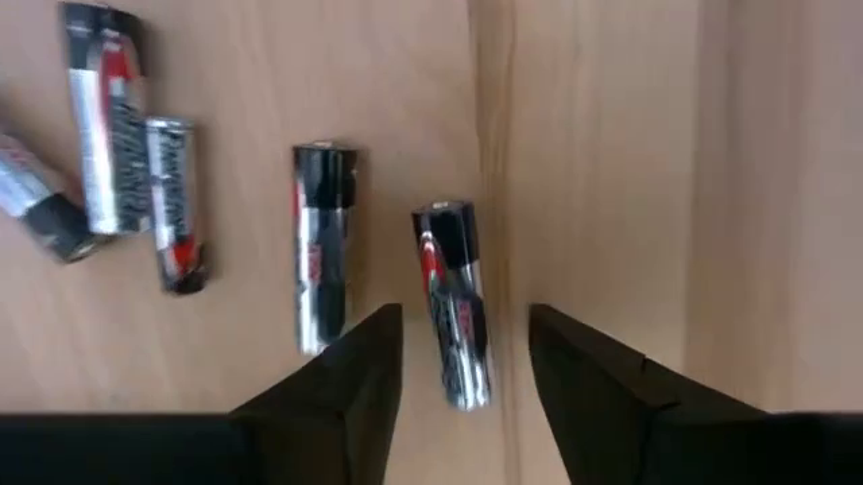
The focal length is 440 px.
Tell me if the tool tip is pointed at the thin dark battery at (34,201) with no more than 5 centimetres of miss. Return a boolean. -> false
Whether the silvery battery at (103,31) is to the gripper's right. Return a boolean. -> false
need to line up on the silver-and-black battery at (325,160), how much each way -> 3.3 centimetres left, 4.1 centimetres up
